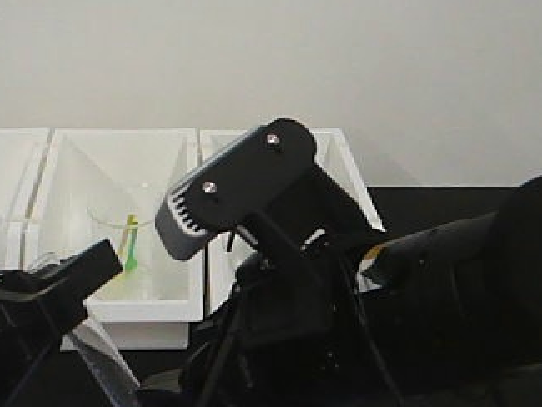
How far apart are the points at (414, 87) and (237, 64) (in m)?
0.204
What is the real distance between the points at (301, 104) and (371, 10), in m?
0.132
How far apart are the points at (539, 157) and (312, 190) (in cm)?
73.7
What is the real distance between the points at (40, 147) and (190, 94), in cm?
18.4
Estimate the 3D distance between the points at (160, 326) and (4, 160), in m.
0.279
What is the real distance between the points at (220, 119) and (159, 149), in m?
0.098
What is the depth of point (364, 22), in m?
0.900
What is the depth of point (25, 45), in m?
0.906
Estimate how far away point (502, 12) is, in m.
0.906
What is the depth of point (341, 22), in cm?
90.0
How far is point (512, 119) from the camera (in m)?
0.965
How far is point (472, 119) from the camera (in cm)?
95.8
